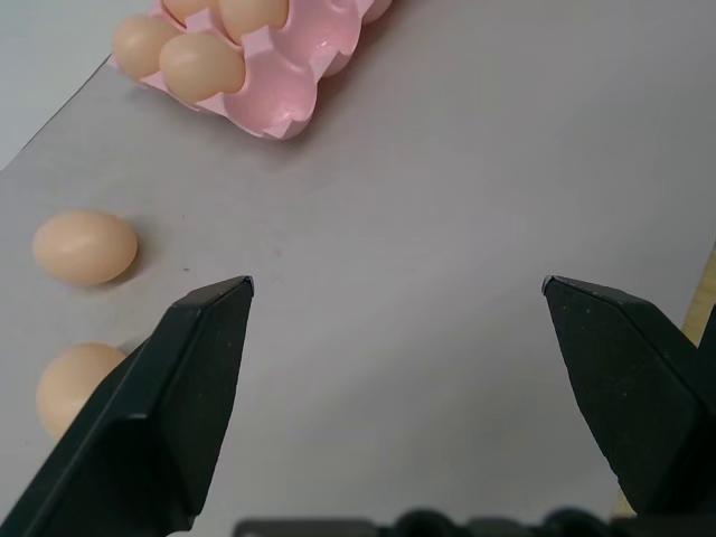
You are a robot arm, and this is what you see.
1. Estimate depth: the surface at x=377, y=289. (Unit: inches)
Somewhere near 8.2 in.
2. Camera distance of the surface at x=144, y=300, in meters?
Depth: 0.231 m.
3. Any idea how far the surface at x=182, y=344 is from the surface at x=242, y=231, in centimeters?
17.5 cm or so.
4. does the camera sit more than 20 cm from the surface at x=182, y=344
no
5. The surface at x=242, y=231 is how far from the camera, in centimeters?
23.5 cm from the camera.
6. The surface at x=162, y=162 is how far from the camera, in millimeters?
It's 264 mm away.
